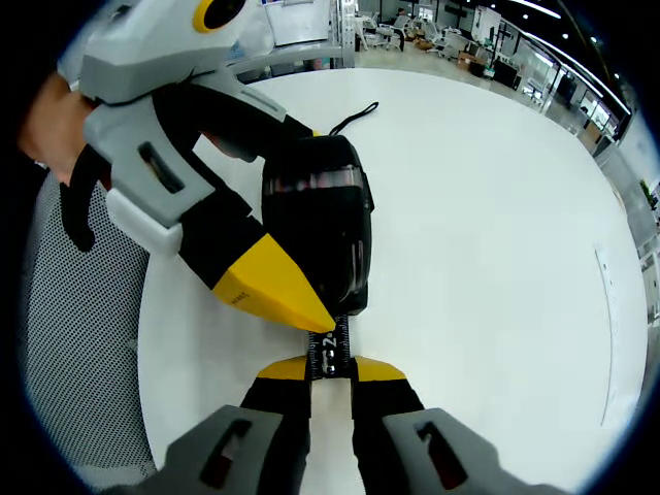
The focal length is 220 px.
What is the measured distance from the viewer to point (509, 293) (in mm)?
135

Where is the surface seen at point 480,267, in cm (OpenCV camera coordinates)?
(11.8, 1.0, 14.6)

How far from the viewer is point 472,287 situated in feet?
0.462

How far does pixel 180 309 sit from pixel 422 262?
0.194 m

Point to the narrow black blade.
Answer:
(328, 354)

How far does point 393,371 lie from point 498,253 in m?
0.144

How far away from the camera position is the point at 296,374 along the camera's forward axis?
85 millimetres

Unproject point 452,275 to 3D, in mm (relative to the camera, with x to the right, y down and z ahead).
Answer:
(89, 15, 145)

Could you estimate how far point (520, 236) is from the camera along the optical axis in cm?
15.6

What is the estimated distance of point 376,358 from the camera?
0.414ft

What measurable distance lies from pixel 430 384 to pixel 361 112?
288 millimetres

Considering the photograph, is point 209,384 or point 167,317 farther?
point 167,317

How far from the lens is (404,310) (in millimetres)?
138

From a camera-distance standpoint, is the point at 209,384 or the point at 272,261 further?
the point at 209,384

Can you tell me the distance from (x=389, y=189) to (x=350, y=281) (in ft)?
0.400

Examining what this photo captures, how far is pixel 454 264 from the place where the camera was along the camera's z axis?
149 mm

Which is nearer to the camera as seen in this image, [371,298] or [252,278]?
[252,278]

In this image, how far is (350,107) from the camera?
24.4 cm
